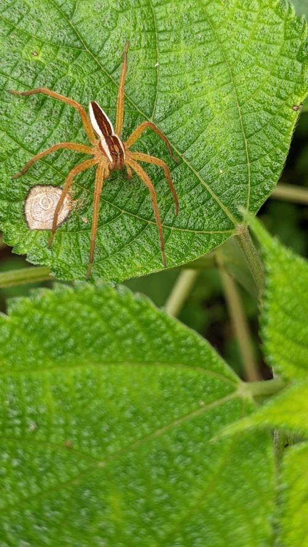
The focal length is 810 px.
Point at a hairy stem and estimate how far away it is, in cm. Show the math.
Position in the image: (239, 323)
Edges: (217, 251), (255, 380)
Size in pixels = sqrt((255 - 217)**2 + (380 - 251)**2) = 134 px
True size ~ 3.1 cm
Depth = focal length * true size / size in pixels = 810 * 3.1 / 134 = 18.7 cm
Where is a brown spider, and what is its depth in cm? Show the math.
Position in the image: (106, 156)
Edges: (71, 99), (164, 265)
Size in pixels = sqrt((164 - 71)**2 + (265 - 99)**2) = 190 px
True size ~ 3.2 cm
Depth = focal length * true size / size in pixels = 810 * 3.2 / 190 = 13.6 cm
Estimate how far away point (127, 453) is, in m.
0.12
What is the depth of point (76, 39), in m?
0.13
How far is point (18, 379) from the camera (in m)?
0.12
